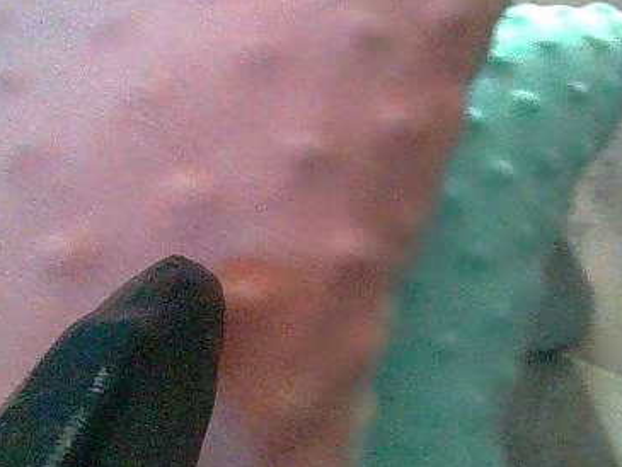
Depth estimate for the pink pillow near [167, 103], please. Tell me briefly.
About 13.1 cm.
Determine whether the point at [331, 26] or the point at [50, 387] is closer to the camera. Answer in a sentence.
The point at [50, 387] is the nearer one.
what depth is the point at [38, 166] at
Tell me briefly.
Maybe 12.9 cm.
